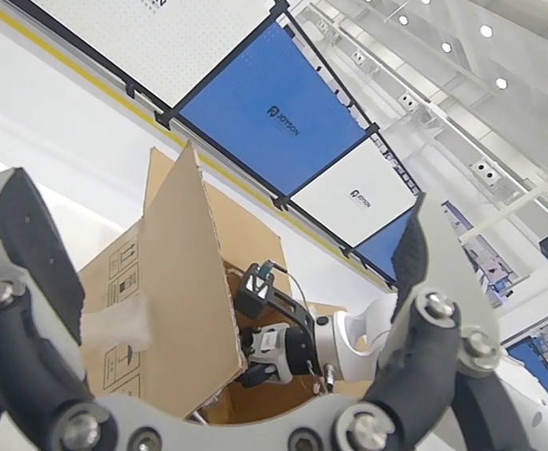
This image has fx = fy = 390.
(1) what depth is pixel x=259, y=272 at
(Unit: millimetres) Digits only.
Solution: 463
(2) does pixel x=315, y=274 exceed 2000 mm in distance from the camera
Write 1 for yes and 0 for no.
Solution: 1
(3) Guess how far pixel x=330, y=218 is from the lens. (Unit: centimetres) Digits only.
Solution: 412
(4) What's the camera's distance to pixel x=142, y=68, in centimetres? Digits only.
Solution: 231
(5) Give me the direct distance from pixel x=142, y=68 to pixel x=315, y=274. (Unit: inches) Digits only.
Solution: 86
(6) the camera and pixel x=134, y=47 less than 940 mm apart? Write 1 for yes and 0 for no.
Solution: 0
